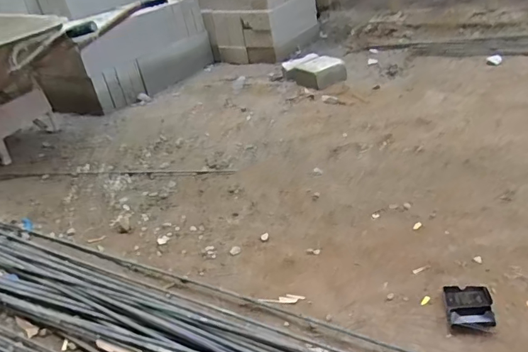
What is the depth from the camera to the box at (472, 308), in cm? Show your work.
Opposite edges: (445, 309), (492, 309)
True span across the line of sight ≈ 10.2 cm
Apparent span = 492 - 445 = 47 px
Focal length ≈ 460 px
Depth = focal length · true span / apparent span = 460 · 10.2 / 47 = 99.8 cm
